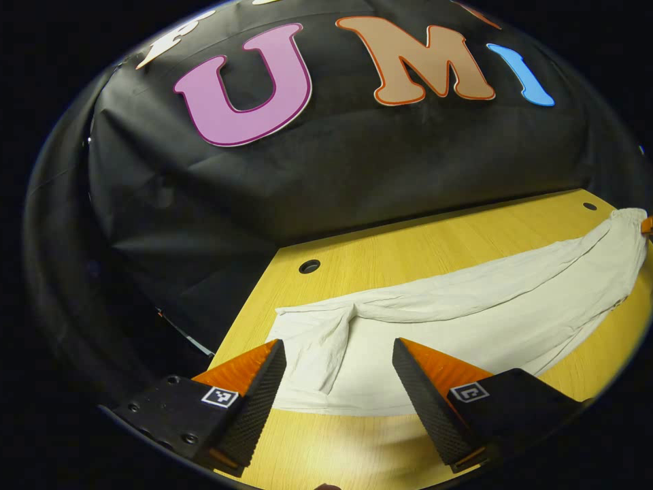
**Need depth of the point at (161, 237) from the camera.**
489 millimetres

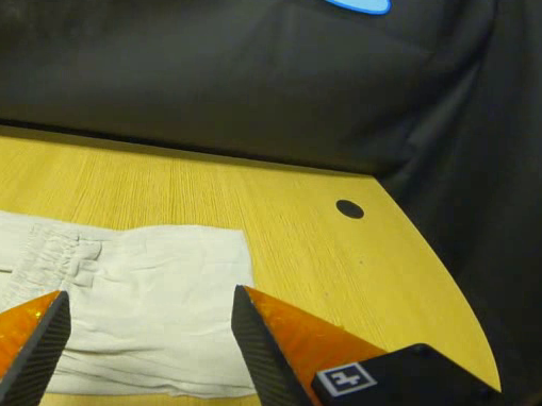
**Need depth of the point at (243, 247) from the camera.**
389 millimetres

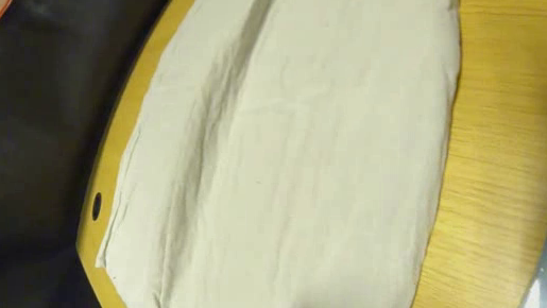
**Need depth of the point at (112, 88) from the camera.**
672 millimetres

